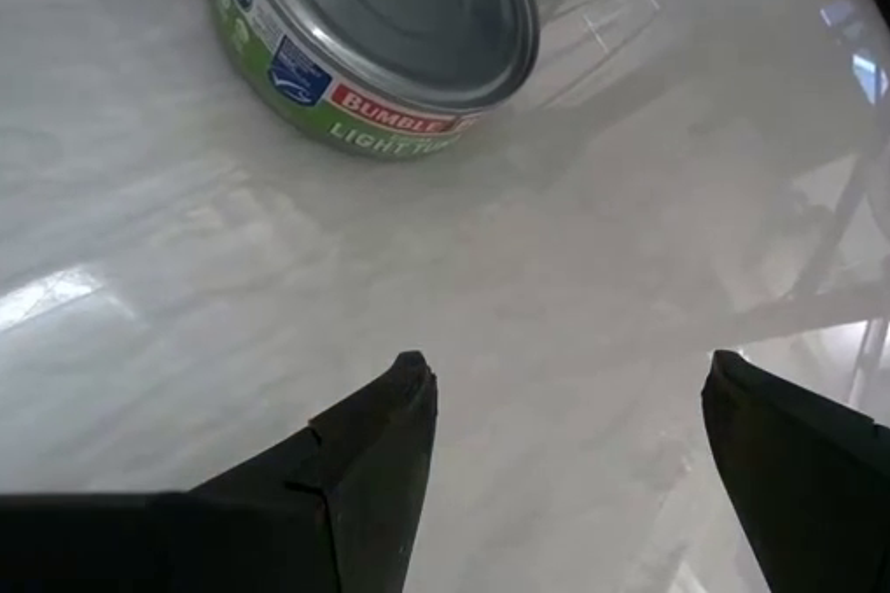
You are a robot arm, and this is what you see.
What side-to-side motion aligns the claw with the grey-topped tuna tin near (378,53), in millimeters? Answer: The left/right gap between the gripper fingers and the grey-topped tuna tin near (378,53) measures 44 millimeters left.
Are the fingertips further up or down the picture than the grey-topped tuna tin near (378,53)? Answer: In the picture, the fingertips appear further down.
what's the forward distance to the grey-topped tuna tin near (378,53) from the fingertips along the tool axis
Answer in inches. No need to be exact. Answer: The fingertips would draw level with the grey-topped tuna tin near (378,53) after a forward move of 2 inches.
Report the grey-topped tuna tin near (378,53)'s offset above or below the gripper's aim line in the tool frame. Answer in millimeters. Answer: For the arm to point straight at the grey-topped tuna tin near (378,53), its up/down shift in the tool frame is 61 millimeters up.
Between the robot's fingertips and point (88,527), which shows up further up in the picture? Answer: The robot's fingertips are further up in the picture.
